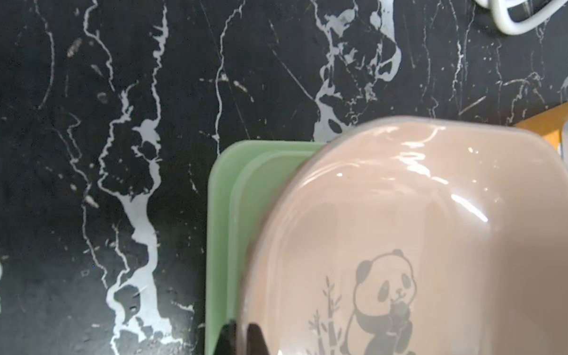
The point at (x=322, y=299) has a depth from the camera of 5.4 in.
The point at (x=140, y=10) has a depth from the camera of 4.5 in.
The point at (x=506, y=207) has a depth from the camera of 6.0 in.
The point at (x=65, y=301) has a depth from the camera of 4.4 in.
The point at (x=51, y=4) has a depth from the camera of 3.9 in.
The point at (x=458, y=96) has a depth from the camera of 8.3 in.
